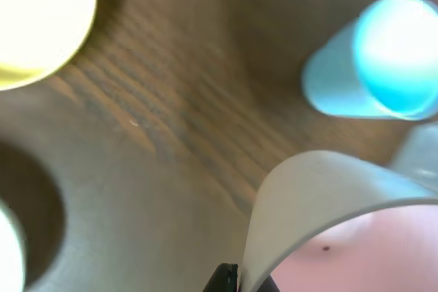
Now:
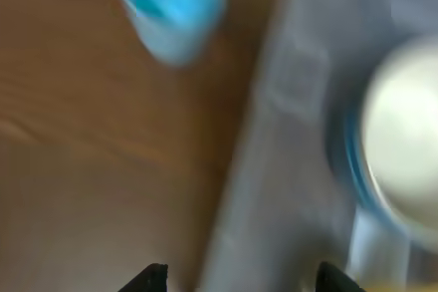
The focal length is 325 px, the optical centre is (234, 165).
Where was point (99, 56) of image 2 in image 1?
[251, 75]
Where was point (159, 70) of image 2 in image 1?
[305, 115]
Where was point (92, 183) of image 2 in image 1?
[193, 216]
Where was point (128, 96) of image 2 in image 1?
[265, 132]
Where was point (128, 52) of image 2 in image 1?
[282, 82]
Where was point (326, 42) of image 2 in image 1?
out of view
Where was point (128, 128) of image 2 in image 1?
[252, 167]
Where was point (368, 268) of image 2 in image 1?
out of view
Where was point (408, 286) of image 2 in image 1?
out of view
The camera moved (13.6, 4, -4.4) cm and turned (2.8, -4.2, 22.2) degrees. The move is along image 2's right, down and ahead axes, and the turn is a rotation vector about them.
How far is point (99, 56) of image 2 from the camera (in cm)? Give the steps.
Match in image 1: (251, 75)
Lens distortion: small
With the camera's turn undone = (251, 75) rotated by (-2.8, 4.2, -22.2) degrees = (242, 87)
Shift in x = 242 - 99 = 143 px
Pixels from centre = 242 - 234 = 8 px
Depth = (focal length · move right - pixels from centre · move ahead) / shift = (325 · 13.6 - 8 · (-4.4)) / 143 = (4420 - (-35.2)) / 143 = 4455.2 / 143 = 31.2 cm
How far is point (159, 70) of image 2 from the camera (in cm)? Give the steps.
Match in image 1: (305, 115)
Lens distortion: small
With the camera's turn undone = (305, 115) rotated by (-2.8, 4.2, -22.2) degrees = (308, 102)
Shift in x = 308 - 159 = 149 px
Pixels from centre = 308 - 234 = 74 px
Depth = (focal length · move right - pixels from centre · move ahead) / shift = (325 · 13.6 - 74 · (-4.4)) / 149 = (4420 - (-325.6)) / 149 = 4745.6 / 149 = 31.8 cm
